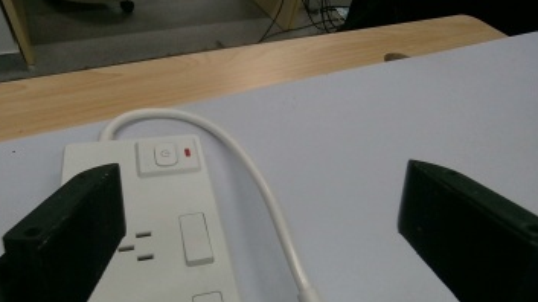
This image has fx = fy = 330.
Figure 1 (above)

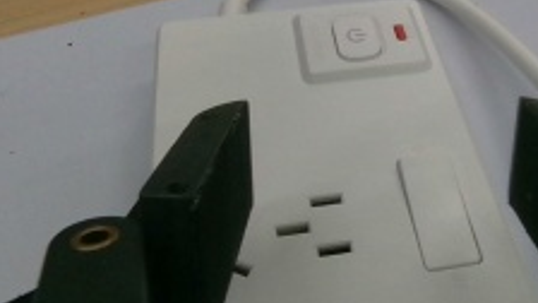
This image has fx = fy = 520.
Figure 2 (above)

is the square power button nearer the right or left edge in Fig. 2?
right
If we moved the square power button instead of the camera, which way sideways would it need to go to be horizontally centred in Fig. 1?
right
